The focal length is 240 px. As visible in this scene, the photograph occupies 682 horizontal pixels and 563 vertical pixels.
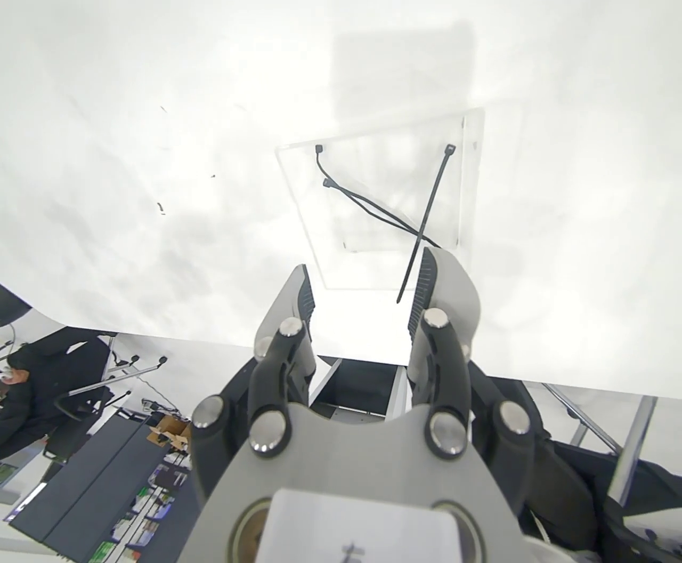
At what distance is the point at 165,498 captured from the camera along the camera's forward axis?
11.197 ft

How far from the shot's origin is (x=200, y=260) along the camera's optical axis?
9.79 inches

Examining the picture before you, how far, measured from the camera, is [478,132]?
0.125 meters

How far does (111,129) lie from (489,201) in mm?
276

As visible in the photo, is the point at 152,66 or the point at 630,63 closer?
the point at 630,63

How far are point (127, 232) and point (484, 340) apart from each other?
376 mm

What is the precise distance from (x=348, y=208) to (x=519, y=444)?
0.148 m

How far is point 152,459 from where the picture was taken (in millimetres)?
3655

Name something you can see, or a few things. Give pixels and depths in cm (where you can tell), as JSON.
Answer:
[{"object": "white worktop", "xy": [132, 214], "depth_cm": 23.0}, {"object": "clear tray", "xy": [372, 160]}]

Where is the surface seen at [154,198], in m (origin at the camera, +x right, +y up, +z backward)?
(-0.183, 0.058, -0.210)

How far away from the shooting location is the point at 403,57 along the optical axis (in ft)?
0.375

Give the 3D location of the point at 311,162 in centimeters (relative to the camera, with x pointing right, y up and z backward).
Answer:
(-3.3, 6.7, -15.7)

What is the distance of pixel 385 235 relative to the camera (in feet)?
0.582

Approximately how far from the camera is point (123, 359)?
2.636 meters

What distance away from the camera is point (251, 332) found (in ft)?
1.030

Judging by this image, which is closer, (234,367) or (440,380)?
(440,380)

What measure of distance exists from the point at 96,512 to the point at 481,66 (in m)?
5.409

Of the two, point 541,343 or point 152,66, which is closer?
point 152,66
